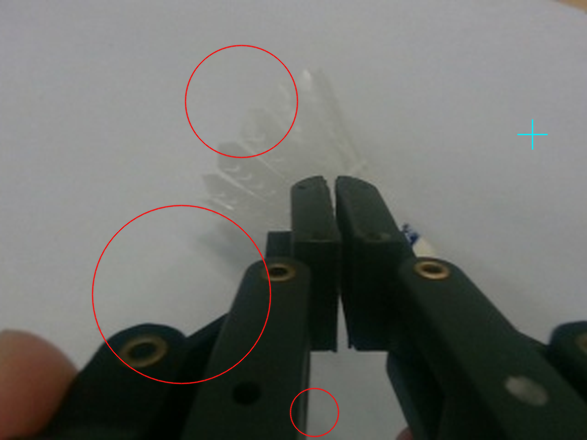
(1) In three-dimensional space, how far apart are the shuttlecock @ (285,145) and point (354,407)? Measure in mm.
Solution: 114 millimeters
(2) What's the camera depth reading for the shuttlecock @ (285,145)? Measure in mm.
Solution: 186 millimeters
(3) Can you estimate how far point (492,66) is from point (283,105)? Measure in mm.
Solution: 120 millimeters
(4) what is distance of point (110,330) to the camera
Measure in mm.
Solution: 142 millimeters
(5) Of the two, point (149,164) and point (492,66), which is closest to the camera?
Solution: point (149,164)
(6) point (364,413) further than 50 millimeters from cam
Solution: yes
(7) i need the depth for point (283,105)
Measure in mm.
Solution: 200 millimeters
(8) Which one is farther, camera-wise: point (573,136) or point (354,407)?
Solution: point (573,136)
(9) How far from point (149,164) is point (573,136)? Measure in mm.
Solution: 201 millimeters
